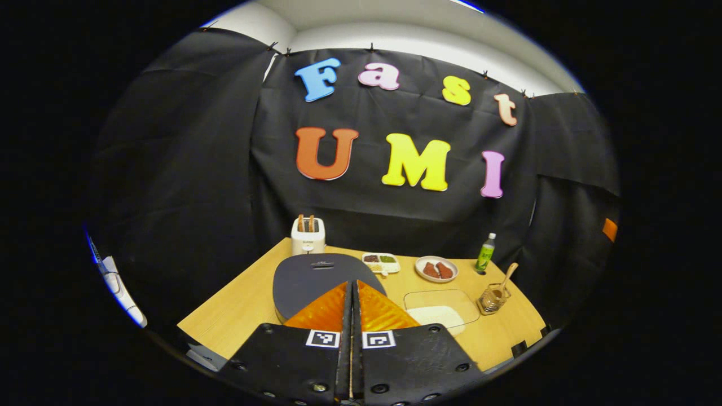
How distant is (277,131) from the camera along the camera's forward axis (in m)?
0.759

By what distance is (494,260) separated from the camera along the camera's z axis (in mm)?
852

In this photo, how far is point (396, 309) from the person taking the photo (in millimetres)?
91

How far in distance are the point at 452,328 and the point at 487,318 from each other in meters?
0.138

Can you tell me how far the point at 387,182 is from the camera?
2.660ft

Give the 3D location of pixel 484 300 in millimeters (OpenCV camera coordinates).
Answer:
(382, 329, 376)

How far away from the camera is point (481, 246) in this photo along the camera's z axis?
2.780ft

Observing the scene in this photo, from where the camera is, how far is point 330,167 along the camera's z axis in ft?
2.614

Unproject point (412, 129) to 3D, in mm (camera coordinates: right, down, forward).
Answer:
(248, -405, 751)

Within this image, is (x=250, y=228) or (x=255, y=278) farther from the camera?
(x=250, y=228)

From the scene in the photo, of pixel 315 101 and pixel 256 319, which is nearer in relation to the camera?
pixel 256 319

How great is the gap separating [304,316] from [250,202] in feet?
3.056

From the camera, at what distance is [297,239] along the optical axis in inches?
21.27

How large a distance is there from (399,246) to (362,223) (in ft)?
0.764

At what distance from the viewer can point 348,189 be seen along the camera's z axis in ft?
2.690

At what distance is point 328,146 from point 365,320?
0.812m
